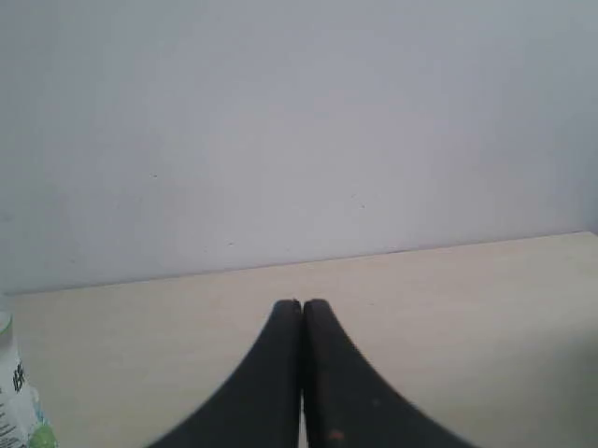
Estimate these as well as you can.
<question>Let me know the depth of the point at (522,48). Report lengths in cm.</question>
<answer>64.2 cm</answer>
<question>Let me know the depth of the bottle seen at (16,401). Report lengths in cm.</question>
<answer>35.3 cm</answer>
<question>Let me know the depth of the point at (284,385). Report lengths in cm.</question>
<answer>7.8 cm</answer>
<question>Let me know the depth of the point at (82,277). Report lengths in cm.</question>
<answer>72.8 cm</answer>
